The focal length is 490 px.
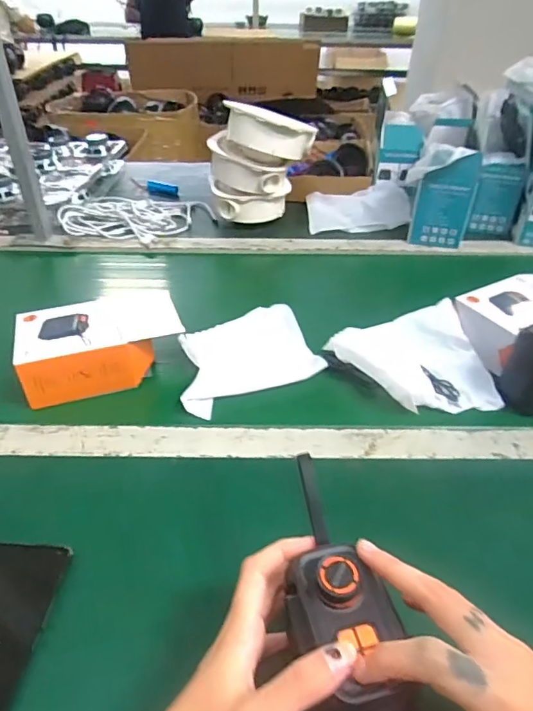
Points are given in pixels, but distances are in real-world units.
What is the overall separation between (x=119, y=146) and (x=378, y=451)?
3.156ft

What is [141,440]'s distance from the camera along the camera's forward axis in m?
0.48

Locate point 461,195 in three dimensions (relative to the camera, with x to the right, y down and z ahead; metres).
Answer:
(0.314, -0.257, 0.791)

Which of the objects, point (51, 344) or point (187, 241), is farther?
point (187, 241)

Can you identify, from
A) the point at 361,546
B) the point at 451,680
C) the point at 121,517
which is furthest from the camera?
the point at 121,517

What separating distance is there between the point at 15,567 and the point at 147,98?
85.51 inches

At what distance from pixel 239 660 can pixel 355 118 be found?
263.5 cm

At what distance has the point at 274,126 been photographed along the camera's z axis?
28.77 inches

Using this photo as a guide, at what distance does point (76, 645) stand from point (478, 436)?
0.40 m

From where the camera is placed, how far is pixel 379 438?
1.599ft

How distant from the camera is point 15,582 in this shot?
650mm

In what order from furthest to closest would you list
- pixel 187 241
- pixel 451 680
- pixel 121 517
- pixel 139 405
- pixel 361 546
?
1. pixel 187 241
2. pixel 139 405
3. pixel 121 517
4. pixel 361 546
5. pixel 451 680

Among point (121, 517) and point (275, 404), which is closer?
point (121, 517)

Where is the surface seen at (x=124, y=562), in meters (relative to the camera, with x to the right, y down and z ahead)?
(-0.108, 0.158, 0.376)

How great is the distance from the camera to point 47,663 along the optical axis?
31.9 cm

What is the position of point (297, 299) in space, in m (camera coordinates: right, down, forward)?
(0.063, -0.116, 1.012)

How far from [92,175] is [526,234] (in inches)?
32.52

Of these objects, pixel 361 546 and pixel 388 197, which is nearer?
pixel 361 546

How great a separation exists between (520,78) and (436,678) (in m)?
1.05

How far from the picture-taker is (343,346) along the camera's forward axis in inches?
22.17

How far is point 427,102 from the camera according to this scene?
3.341 feet

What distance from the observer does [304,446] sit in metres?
0.48

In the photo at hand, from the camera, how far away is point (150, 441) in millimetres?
482
